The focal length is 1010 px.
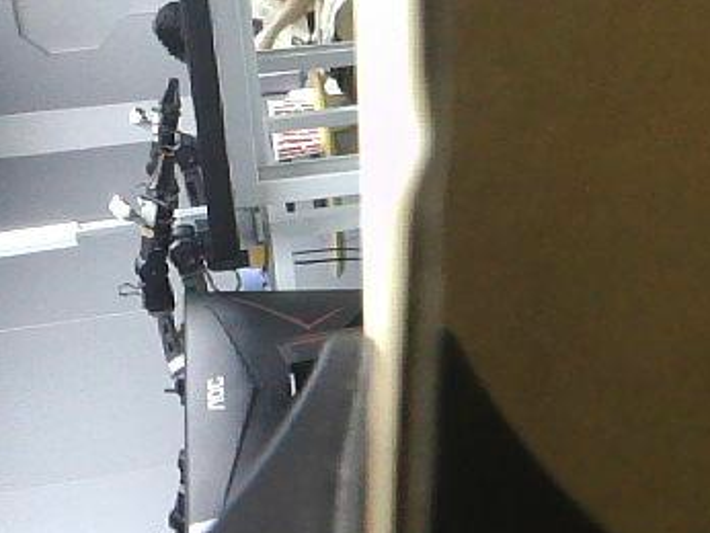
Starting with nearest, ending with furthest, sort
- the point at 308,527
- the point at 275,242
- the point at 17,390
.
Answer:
the point at 308,527, the point at 275,242, the point at 17,390

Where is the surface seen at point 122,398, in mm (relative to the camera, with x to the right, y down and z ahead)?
(-812, 455, 3669)

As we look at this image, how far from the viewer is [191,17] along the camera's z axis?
5.659ft

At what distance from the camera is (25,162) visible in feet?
17.06

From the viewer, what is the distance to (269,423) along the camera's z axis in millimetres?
1580

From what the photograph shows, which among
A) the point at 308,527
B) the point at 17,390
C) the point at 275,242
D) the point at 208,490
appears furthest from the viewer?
the point at 17,390

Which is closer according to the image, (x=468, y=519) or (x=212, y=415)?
(x=468, y=519)

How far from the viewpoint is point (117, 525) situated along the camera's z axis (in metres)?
3.24

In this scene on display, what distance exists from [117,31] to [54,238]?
2.68 metres

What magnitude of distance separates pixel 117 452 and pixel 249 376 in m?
1.96

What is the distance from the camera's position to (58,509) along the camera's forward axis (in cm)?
332.0

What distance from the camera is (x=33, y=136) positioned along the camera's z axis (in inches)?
201.89

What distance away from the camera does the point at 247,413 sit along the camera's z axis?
1607 mm

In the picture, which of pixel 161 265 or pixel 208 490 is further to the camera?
pixel 161 265

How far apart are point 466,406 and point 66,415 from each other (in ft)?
12.18

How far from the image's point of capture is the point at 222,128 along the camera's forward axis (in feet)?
6.00

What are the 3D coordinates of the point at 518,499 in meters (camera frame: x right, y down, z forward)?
(0.013, 0.018, 0.083)

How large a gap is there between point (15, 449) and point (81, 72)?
2.17 m

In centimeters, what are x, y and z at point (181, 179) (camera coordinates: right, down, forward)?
(-38.8, -19.6, 227.3)

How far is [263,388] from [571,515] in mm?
1569

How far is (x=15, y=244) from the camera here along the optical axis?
8.154ft

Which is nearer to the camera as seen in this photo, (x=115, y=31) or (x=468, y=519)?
(x=468, y=519)

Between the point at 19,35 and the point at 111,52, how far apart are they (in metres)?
0.44
